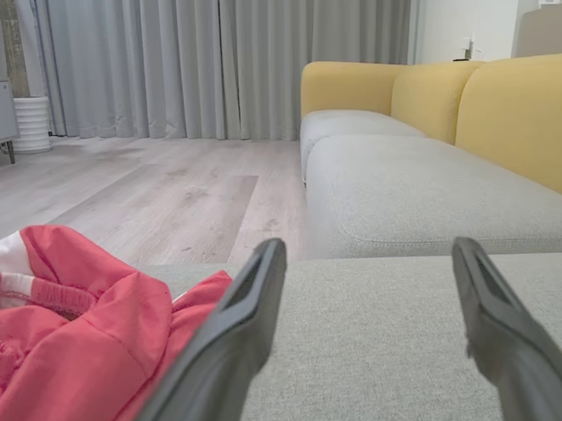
What is the direct line distance between the spot at pixel (x=87, y=45) and the spot at pixel (x=208, y=4) in m?
1.02 meters.
From this vantage point, how far off is the spot at pixel (x=482, y=184) in m?
0.86 meters.
Is the spot at pixel (x=429, y=140) nearer to the camera than the spot at pixel (x=290, y=137), or the other way round?
The spot at pixel (x=429, y=140).
What is the distance between the camera and the spot at pixel (x=17, y=150) in m?
3.14 meters.
Distance from the spot at pixel (x=17, y=150) to the spot at pixel (x=429, y=140) in m?
2.80 meters.
Looking at this photo, what's the depth of the spot at pixel (x=416, y=188) in m?
0.83 meters.
Depth to the spot at pixel (x=208, y=4), please. [m]
3.55 meters.
